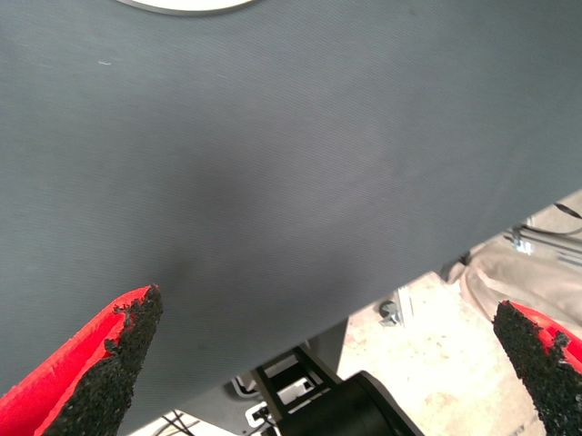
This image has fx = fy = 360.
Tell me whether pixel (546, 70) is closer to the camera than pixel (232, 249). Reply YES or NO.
NO.

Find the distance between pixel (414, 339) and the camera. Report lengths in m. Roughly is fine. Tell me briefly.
That's 1.44m.

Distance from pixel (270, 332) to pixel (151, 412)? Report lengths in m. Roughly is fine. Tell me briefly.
Roughly 0.07m in a straight line.

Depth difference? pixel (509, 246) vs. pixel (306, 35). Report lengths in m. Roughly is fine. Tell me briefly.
Roughly 1.11m farther from the camera.

